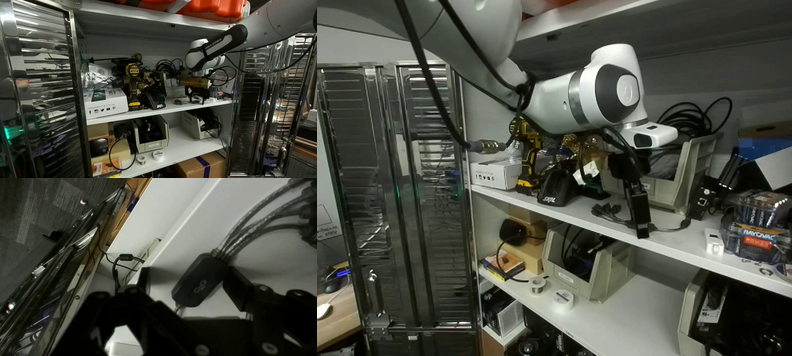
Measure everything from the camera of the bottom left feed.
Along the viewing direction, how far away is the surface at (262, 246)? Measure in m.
0.152 m.
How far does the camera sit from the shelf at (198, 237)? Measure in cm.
14.9 cm.
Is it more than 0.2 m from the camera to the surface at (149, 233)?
Yes.
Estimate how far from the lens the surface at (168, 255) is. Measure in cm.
15.8 cm.
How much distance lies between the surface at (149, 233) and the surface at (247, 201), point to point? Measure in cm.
40.9 cm.
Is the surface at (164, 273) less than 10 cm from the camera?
No.
